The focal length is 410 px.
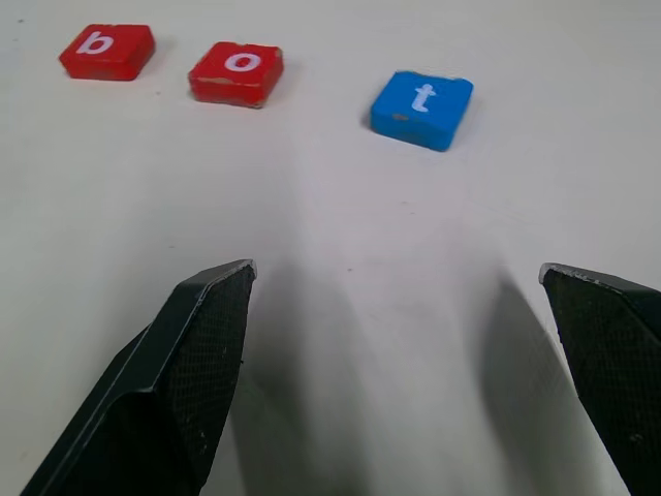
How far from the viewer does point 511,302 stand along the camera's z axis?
0.357ft

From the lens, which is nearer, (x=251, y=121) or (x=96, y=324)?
(x=96, y=324)

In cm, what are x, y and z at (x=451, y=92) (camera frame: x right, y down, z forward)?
(4.5, -5.5, 14.4)

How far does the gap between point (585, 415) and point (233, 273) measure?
0.279 feet

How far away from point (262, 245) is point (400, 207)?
0.045 meters

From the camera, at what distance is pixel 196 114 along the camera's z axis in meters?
0.164

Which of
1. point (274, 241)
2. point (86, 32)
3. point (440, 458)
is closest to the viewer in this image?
point (440, 458)

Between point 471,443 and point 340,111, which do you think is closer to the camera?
point 471,443

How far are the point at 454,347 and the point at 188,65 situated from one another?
0.164m

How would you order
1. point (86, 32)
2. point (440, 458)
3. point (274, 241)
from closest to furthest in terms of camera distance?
point (440, 458) → point (274, 241) → point (86, 32)

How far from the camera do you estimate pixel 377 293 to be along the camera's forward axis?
0.112m

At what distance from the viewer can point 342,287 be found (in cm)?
11.4

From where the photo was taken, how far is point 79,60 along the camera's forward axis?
169 mm

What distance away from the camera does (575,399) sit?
0.093 metres

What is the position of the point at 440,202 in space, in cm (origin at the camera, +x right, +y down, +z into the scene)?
(3.7, -1.5, 13.2)

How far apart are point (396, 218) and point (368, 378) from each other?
0.051 m

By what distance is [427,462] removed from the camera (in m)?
0.089

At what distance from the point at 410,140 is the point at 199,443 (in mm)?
119

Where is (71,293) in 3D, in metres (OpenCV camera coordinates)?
(-0.072, 0.013, 0.115)

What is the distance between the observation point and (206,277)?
8.1 cm

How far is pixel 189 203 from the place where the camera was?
0.440 feet

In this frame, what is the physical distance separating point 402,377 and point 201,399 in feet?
0.164

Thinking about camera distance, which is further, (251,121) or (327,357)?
(251,121)
